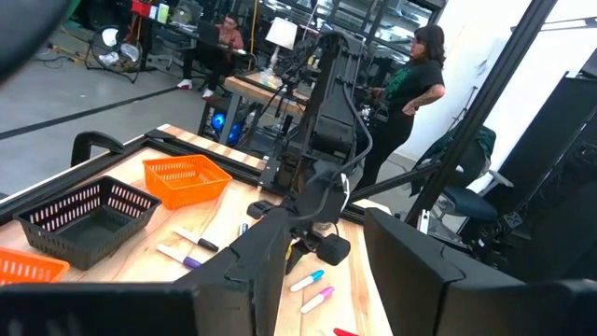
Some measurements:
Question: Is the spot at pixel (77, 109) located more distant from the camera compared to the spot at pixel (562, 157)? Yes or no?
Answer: yes

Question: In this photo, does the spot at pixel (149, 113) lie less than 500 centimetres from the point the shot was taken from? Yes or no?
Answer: yes

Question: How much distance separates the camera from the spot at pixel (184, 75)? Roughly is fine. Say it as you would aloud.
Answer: four hundred forty-nine centimetres

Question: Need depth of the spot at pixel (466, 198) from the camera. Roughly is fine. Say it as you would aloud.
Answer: two hundred fifty-five centimetres

